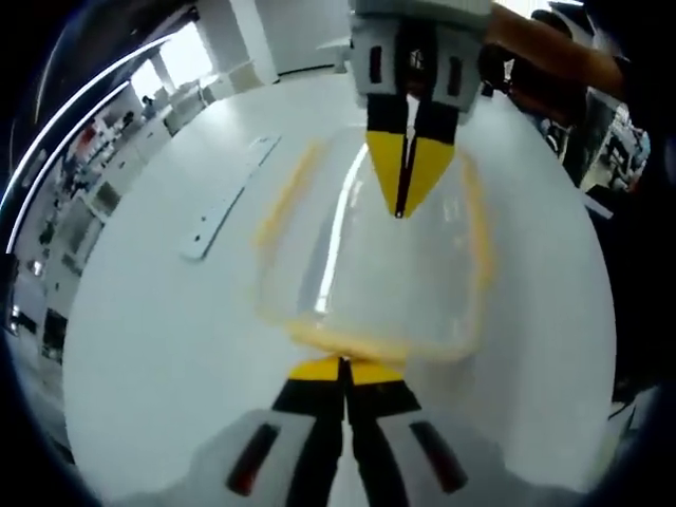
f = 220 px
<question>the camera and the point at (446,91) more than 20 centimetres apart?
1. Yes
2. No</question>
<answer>2</answer>
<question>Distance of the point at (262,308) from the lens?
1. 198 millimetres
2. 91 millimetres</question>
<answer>1</answer>
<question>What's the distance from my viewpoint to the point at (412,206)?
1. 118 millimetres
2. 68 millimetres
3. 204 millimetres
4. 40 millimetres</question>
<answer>1</answer>
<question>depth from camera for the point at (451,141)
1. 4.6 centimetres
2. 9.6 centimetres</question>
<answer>2</answer>
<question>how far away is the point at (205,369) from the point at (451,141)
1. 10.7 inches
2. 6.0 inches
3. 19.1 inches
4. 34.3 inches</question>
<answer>1</answer>
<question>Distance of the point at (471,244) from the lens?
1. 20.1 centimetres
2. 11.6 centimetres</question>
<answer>1</answer>
